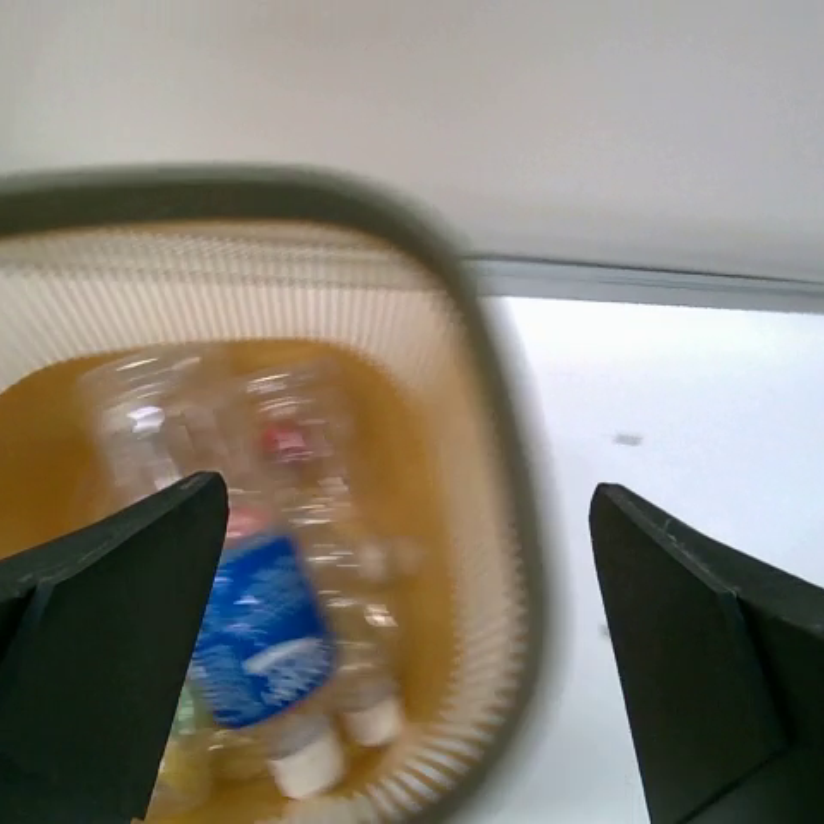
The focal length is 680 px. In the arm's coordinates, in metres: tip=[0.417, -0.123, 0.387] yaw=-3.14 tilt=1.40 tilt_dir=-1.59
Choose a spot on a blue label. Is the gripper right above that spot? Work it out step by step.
Blue label: pixel (266, 651)
Spot straight below the gripper: (344, 702)
Error right in the image ≈ -0.043 m
Error up in the image ≈ 0.003 m
Image right, in the arm's axes = (cos(yaw), sin(yaw)) = (cos(-3.14), sin(-3.14)) = (-1.000, -0.002)
Image up, in the arm's axes = (-sin(yaw), cos(yaw)) = (0.002, -1.000)
Move = error right × image right + error up × image up = -0.043 × (-1.000, -0.002) + 0.003 × (0.002, -1.000) = (0.043, -0.003) m
Goal = tip + move = (0.417, -0.123) + (0.043, -0.003) = (0.460, -0.126) m
Length of the move = √(0.043² + (-0.003)²) = 0.043 m
Lined up (within 0.02 m)? 0.043 ≥ 0.02, so no
